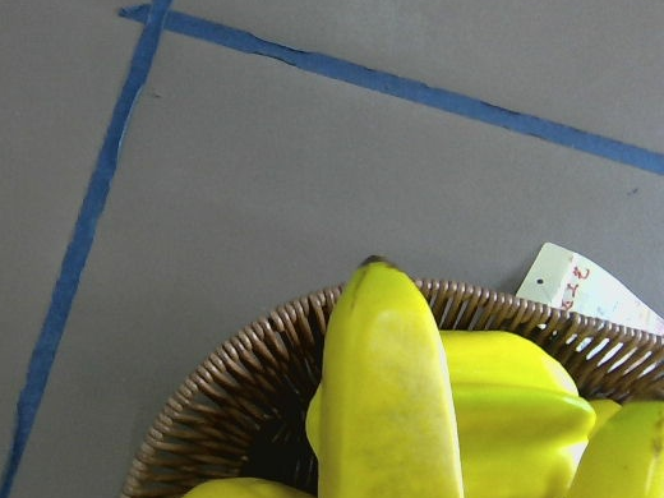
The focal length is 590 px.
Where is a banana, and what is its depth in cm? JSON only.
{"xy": [390, 482], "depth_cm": 15.8}
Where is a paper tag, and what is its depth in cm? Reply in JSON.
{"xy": [563, 279], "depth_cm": 27.1}
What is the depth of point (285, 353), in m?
0.236
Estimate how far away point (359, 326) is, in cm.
17.1
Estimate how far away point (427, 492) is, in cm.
15.8
